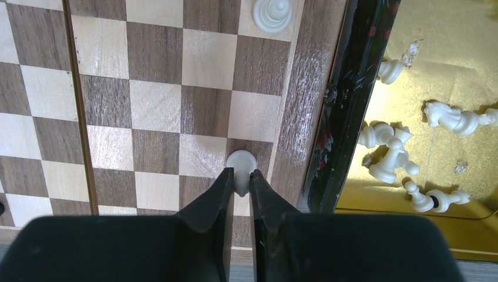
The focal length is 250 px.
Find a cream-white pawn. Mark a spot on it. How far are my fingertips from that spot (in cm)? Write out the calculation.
Where the fingertips would meet: pixel (240, 175), depth ≈ 14.9 cm
Cream-white pawn: pixel (422, 202), depth ≈ 19.7 cm
Ahead = object depth - fingertip depth = 19.7 - 14.9 = 4.8 cm
Right of the fingertips ≈ 14.1 cm
Down from the fingertips ≈ 2.8 cm
Distance = √(ahead² + right² + down²) = √(4.8² + 14.1² + 2.8²) = 15.2 cm
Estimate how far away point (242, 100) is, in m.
0.15
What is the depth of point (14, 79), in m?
0.14
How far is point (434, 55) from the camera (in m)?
0.17
